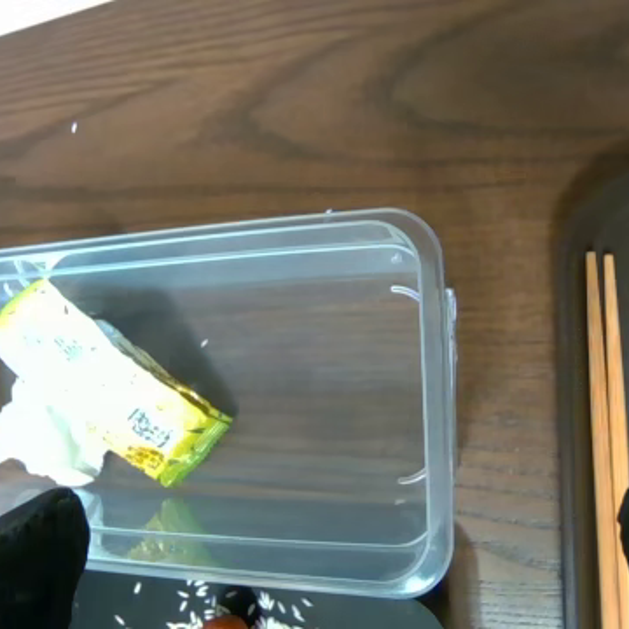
The stick @ (617, 393) sits on which side of the fingers, left or right?
(A) left
(B) right
(B) right
What's the along-axis gap between the gripper tips and the stick @ (617, 393)?
(A) 243 mm
(B) 84 mm
(C) 413 mm
(D) 143 mm
(D) 143 mm
